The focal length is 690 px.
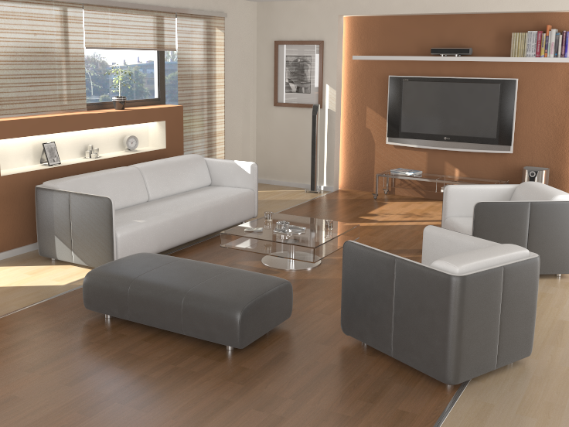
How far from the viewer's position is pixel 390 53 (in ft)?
28.7

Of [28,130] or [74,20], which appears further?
[74,20]

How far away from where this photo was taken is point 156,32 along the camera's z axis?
7531 millimetres

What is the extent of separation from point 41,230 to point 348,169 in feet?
15.2

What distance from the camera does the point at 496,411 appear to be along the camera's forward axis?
3567mm

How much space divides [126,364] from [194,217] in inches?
99.8

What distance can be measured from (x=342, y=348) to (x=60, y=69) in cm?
393

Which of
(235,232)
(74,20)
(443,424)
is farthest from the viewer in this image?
(74,20)

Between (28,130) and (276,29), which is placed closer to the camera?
(28,130)

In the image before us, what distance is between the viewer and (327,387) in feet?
12.4

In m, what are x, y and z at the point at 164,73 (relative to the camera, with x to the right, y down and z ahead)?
(-1.43, -1.66, 8.08)

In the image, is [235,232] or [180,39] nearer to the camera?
[235,232]

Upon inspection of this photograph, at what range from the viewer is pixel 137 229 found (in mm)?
5740

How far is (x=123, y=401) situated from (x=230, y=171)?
4104 mm

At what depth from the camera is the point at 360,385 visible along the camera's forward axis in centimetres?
382

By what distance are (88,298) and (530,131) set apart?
5.68m

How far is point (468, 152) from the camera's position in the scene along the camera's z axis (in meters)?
8.50

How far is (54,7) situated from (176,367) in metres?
3.89

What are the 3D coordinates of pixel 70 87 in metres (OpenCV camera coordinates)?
(-2.06, -1.22, 6.55)

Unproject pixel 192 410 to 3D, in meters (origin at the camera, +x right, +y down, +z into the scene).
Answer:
(-0.47, 1.00, 3.53)

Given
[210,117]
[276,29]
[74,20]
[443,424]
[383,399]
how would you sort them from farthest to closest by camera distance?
[276,29] > [210,117] > [74,20] > [383,399] > [443,424]

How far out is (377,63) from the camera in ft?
29.1

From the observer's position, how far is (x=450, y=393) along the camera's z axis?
3.75m
